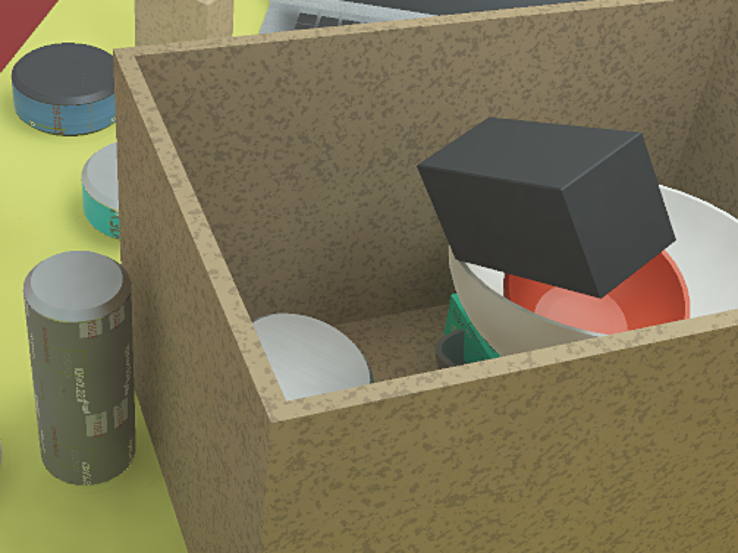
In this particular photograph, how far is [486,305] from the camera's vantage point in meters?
0.625

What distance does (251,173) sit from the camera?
689mm

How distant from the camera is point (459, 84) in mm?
702

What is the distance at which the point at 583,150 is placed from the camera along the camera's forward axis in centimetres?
55.3

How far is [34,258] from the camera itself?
0.818 meters

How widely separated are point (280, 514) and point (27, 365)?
0.321 metres

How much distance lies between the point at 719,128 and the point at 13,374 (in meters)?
0.461

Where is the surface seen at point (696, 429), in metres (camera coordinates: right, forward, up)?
(0.147, 0.551, -0.069)

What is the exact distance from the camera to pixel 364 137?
70.2 centimetres

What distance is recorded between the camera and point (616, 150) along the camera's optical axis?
1.773 feet

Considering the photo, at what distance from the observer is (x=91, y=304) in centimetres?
59.9

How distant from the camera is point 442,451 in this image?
0.490m

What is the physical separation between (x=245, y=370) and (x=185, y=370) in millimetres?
120

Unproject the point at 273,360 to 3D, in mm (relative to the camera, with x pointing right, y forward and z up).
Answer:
(-52, 668, -46)

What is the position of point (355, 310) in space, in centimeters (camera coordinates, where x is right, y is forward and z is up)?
(-0.9, 79.5, -2.2)
